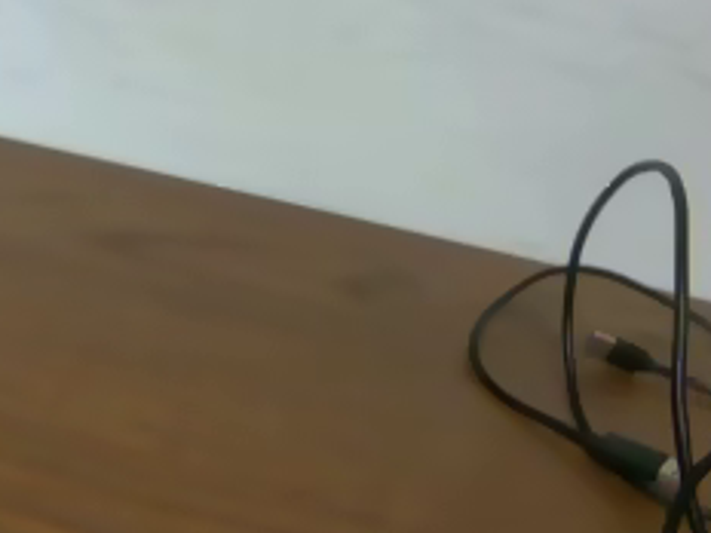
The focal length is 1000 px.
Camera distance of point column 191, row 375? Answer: 43 cm
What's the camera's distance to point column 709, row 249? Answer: 63 cm
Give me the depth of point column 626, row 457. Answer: 46 cm
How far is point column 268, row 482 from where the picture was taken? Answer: 38 cm
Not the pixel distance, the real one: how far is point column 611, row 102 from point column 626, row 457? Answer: 23 cm
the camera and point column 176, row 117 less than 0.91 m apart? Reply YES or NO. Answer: YES
